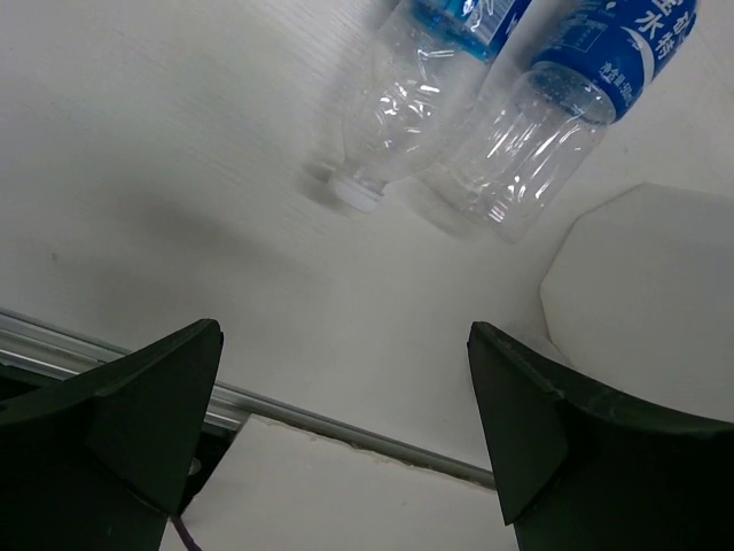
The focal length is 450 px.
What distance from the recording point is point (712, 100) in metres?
0.33

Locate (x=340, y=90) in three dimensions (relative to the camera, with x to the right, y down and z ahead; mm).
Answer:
(-11, -112, 266)

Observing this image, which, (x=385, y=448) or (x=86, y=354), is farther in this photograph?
(x=385, y=448)

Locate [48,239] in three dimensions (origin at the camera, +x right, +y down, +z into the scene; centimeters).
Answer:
(-18.4, -2.4, 26.4)

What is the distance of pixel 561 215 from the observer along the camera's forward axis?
34.5 centimetres

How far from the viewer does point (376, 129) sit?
0.901 feet

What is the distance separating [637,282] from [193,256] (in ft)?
0.96

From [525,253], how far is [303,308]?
0.18 metres

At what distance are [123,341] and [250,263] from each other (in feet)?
0.34

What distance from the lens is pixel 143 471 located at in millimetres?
98

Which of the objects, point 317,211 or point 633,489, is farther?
point 317,211

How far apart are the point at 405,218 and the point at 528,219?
8.3cm

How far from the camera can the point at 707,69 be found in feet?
1.04

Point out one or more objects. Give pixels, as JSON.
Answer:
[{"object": "white-capped clear plastic bottle", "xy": [390, 115]}]

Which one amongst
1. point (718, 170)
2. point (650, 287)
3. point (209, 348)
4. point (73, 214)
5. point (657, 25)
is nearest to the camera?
point (209, 348)

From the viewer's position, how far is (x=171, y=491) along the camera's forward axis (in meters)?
0.11

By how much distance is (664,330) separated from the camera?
270 millimetres

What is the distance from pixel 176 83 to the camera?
0.24 metres
